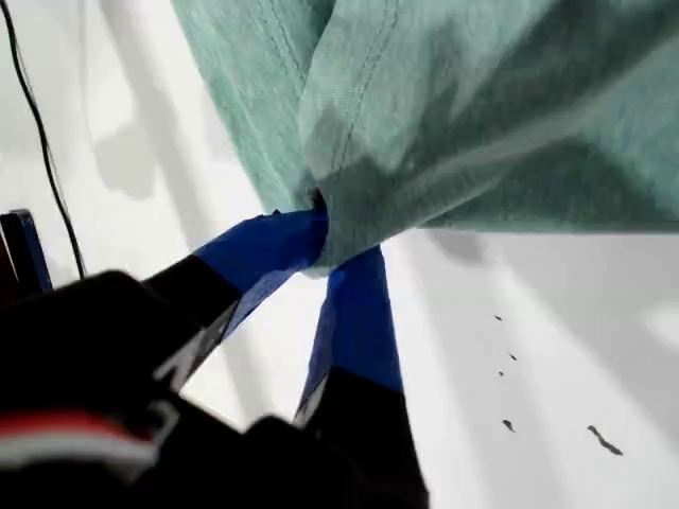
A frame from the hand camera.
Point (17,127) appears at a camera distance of 16.5 inches.
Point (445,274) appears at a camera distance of 7.2 inches.
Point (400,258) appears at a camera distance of 7.6 inches.
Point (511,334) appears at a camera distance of 6.8 inches.
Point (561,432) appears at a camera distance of 6.9 inches.
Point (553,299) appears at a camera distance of 6.2 inches.
